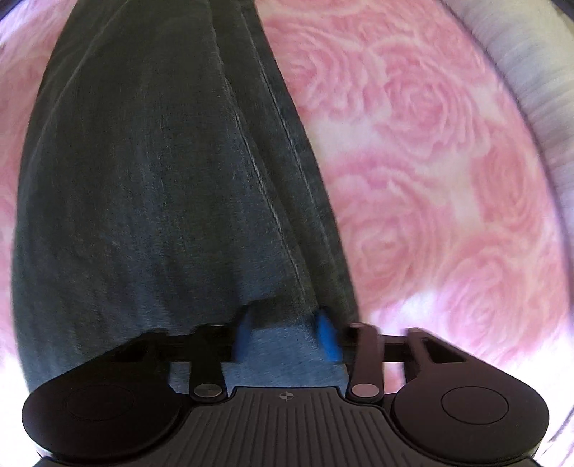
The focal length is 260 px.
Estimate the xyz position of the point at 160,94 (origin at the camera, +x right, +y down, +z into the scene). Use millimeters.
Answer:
(-80, -108, 143)

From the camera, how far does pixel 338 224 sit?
0.538 feet

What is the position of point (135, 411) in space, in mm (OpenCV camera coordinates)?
(-33, 35, 46)

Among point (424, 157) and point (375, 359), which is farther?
point (424, 157)

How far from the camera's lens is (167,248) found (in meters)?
0.147

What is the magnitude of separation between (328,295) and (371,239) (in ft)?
0.171

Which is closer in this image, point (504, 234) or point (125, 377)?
point (125, 377)

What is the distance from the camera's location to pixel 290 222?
0.148 metres

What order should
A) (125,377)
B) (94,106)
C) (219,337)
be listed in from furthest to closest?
(94,106)
(219,337)
(125,377)

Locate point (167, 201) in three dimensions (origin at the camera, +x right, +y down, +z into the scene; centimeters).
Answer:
(-6.6, -3.2, 14.5)

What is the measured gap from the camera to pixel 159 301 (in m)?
0.150

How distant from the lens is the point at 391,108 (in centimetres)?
17.4

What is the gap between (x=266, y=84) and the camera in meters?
0.148

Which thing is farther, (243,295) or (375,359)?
(243,295)

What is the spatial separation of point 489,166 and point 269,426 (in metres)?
0.265

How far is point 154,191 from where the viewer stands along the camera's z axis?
0.145m

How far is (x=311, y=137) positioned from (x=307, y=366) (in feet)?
0.476

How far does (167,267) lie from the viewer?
0.148 meters

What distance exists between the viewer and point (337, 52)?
17.0cm

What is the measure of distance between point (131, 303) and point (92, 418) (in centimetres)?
12.2

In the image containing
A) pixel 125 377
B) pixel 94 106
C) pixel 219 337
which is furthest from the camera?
pixel 94 106

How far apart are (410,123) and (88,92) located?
259 mm

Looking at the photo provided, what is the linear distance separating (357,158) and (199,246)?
0.120m
